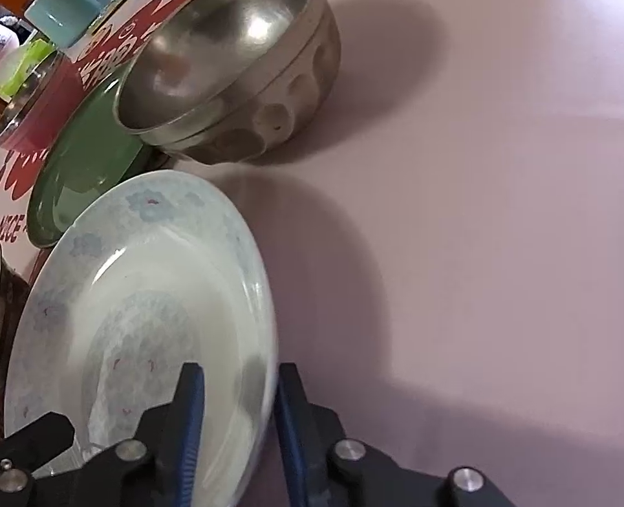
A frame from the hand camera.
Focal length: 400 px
(1) Which object lies further away from the lens, the point at (372, 315) or the point at (139, 91)? Answer in a sentence.
Solution: It would be the point at (139, 91).
(2) Give the depth of the pink tabletop @ (527, 182) relative to the camera. Tell me briefly.
Solution: 12.2 centimetres or so.
(3) Could you estimate how far the point at (13, 284) is from the camera? Tell me briefly.
Solution: 19.1 centimetres, roughly.
(4) Which of the two, the point at (136, 11) or the point at (497, 72), is further from the camera? Answer in a sentence.
Solution: That's the point at (136, 11).
(5) What depth does the camera see the point at (330, 189) at? Tell me briefly.
Solution: 16.0 centimetres from the camera.
(6) In the actual world, the pink tabletop @ (527, 182) is how far from the point at (139, 91)? Tell me briefly.
Solution: Somewhere around 18.0 centimetres.
